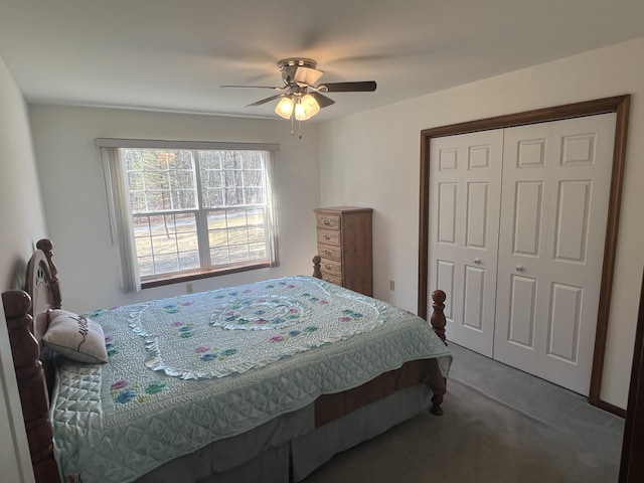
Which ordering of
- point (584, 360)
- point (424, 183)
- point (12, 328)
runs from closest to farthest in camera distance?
point (12, 328) → point (584, 360) → point (424, 183)

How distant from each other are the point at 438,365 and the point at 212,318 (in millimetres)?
1541

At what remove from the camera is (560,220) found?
2586 millimetres

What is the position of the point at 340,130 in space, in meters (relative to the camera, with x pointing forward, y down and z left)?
(4.48, -1.39, -0.23)

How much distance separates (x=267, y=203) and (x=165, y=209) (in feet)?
3.89

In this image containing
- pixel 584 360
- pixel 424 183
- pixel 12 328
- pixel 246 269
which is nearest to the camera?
pixel 12 328

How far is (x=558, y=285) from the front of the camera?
8.72 ft

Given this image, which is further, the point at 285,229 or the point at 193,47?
the point at 285,229

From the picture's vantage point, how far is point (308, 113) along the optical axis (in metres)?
2.35

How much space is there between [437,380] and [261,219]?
9.88ft

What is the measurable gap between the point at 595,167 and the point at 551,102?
21.6 inches

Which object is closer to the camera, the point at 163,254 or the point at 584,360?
the point at 584,360

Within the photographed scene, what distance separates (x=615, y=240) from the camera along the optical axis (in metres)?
2.27

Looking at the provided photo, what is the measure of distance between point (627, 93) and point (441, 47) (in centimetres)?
116

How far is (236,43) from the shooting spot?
1998mm

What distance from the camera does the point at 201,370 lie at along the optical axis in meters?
1.77

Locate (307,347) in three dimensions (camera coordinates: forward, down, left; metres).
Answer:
(1.99, 0.59, 0.08)

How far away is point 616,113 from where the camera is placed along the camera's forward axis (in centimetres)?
224

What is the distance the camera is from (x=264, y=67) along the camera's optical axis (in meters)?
2.43

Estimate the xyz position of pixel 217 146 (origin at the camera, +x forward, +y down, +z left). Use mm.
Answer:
(4094, -1085, 1189)

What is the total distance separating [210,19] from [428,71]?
5.33 feet

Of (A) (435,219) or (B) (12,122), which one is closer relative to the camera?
(B) (12,122)

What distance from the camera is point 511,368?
9.87 feet
